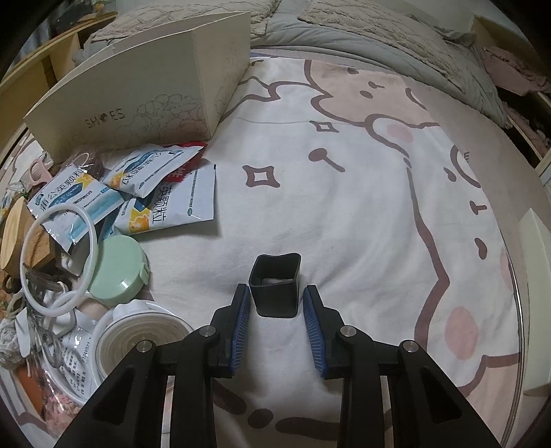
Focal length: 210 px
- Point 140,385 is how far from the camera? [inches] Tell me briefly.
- Seen from the camera, point 140,385 lies at a depth of 1.8 inches.
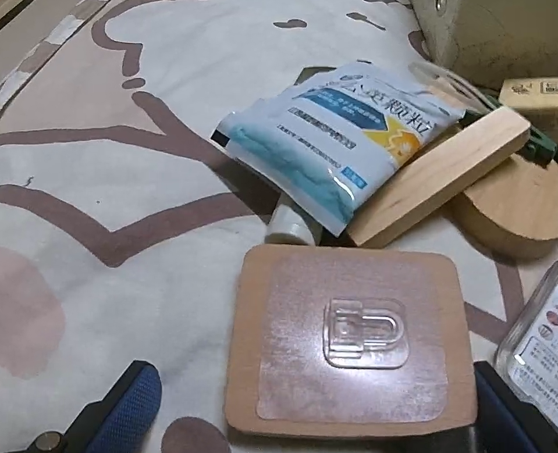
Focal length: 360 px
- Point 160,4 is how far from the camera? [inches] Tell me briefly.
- Seen from the camera, point 160,4 lies at a depth of 10.4 inches.
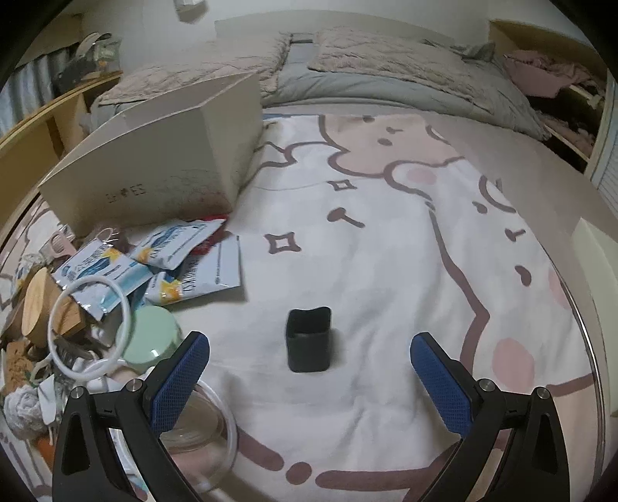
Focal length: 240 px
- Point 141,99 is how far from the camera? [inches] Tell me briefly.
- Seen from the camera, point 141,99 lies at a depth of 19.7 inches.
